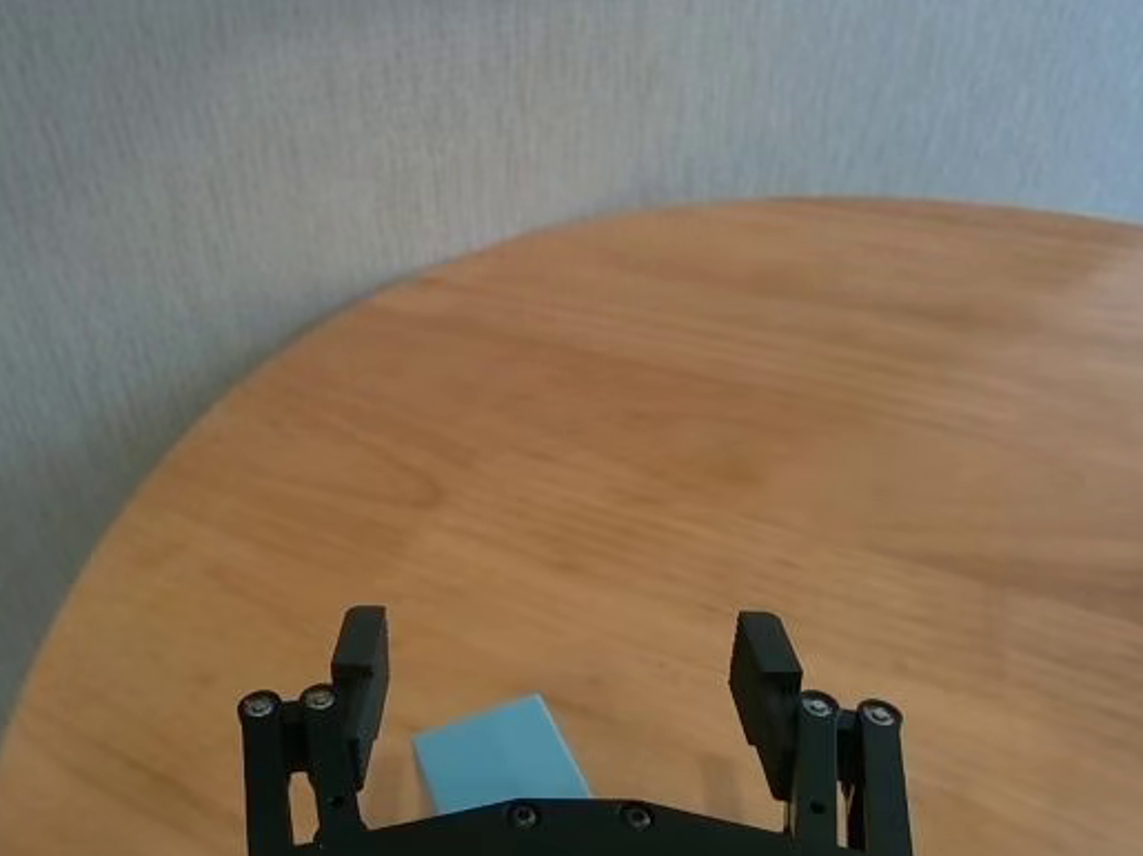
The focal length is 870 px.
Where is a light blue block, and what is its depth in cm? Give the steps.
Pixel: (500, 755)
Edges: (430, 789), (564, 744)
Size in the image = √((564 - 430)² + (789 - 744)²) = 141 px
Physical size ≈ 2.9 cm
Distance from the camera = focal length · physical size / size in the image = 870 · 2.9 / 141 = 17.9 cm
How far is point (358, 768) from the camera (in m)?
0.14
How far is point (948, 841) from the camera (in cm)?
19.3
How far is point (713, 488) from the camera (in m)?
0.29
